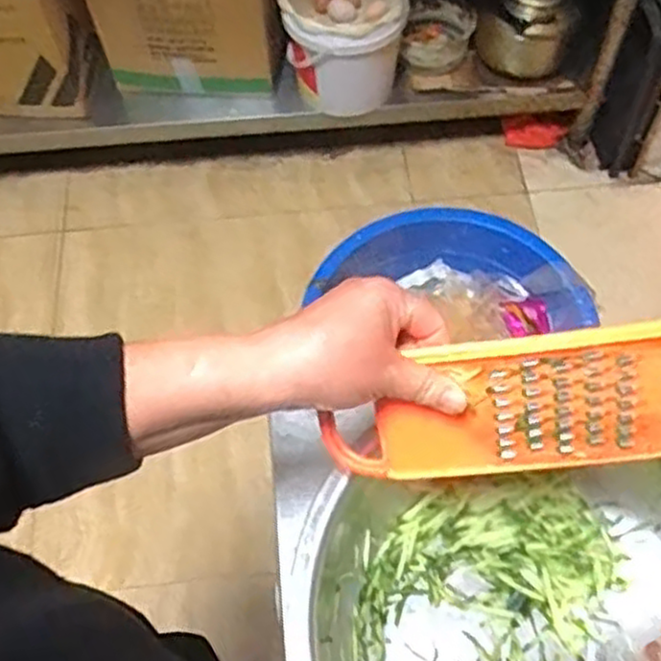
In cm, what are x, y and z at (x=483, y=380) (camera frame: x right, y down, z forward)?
(8.5, 2.8, 41.0)

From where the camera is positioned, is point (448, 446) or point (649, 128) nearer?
point (448, 446)

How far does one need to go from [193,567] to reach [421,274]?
27.19 inches

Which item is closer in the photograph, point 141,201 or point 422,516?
point 422,516

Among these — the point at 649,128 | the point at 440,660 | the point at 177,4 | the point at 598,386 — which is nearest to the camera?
the point at 598,386

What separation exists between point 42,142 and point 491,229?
105.1 centimetres

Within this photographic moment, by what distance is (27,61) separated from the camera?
152.5 cm

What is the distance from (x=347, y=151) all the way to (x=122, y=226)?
1.830 feet

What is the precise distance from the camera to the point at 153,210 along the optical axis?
5.810ft

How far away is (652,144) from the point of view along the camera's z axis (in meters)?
1.71

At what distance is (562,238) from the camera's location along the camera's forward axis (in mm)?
1737

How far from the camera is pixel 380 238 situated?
3.945ft

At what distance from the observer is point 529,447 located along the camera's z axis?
1.405 feet

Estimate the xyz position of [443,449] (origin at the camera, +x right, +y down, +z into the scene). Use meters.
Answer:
(0.067, 0.070, 0.438)

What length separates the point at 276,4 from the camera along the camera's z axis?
148.2cm

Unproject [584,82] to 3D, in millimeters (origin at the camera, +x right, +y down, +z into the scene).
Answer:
(561, -548, 1646)

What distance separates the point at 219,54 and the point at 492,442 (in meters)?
1.36

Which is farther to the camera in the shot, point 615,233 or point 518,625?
point 615,233

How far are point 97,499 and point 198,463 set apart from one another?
0.19 meters

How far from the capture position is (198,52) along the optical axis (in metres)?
1.57

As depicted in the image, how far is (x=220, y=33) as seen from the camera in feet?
5.02

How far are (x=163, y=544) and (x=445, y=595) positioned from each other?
93.7 centimetres

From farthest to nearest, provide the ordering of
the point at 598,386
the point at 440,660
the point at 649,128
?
the point at 649,128 > the point at 440,660 > the point at 598,386
